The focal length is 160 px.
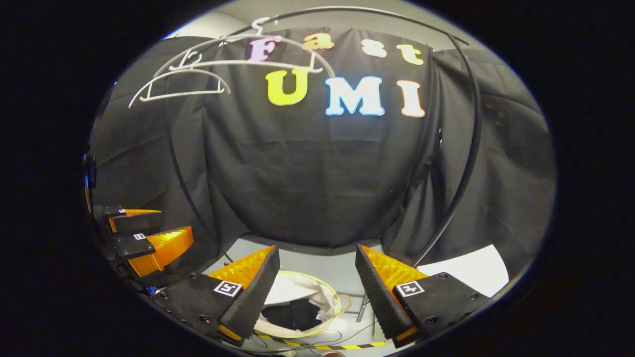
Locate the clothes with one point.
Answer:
(291,314)

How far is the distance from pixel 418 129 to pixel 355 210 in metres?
0.76

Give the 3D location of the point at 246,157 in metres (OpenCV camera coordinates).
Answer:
(-0.490, -0.194, 1.001)

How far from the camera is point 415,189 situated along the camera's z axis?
0.99 meters

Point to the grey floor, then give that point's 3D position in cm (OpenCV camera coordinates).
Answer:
(343,270), at (18.5, 75.0, 101.8)

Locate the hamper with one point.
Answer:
[293,291]

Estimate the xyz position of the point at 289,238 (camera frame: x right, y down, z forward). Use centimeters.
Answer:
(-24.1, 53.3, 124.1)

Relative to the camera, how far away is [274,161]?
99.8 cm

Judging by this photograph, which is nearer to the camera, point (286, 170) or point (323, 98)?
point (323, 98)

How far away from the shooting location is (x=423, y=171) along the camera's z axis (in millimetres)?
897

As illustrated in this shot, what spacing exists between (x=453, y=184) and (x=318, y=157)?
2.765 feet

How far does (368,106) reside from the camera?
0.82 meters

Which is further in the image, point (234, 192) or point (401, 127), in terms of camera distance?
point (234, 192)

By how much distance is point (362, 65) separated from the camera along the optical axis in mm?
709

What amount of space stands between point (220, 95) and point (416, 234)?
1.84 metres

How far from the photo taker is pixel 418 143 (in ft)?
2.78

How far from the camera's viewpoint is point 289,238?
1234mm

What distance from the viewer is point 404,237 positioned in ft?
3.39

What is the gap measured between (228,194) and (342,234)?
96.9 cm

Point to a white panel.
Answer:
[469, 270]

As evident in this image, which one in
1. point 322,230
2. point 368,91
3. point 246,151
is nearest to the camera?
point 368,91
